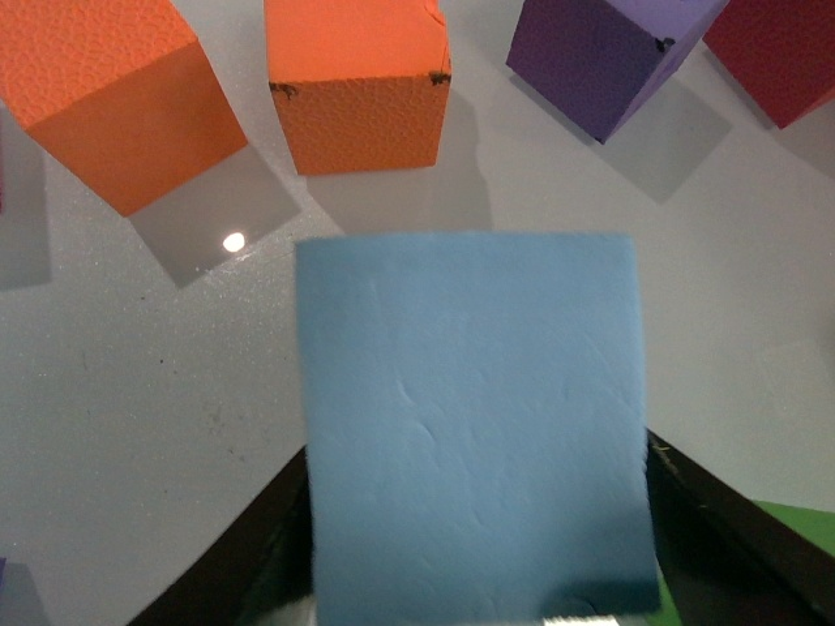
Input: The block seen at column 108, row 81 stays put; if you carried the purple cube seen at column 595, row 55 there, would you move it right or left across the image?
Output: left
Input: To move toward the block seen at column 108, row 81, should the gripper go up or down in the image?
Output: up
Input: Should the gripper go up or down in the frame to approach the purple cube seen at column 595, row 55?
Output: up
